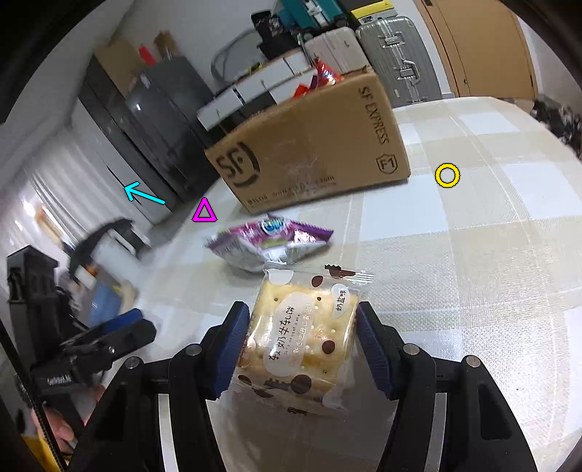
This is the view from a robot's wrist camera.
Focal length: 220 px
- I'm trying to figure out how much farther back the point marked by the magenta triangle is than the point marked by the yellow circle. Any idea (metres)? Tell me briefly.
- That's about 0.30 m.
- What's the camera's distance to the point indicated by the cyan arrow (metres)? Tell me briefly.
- Close to 2.67 m.
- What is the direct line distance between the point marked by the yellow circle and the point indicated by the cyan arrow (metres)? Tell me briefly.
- approx 3.97 m
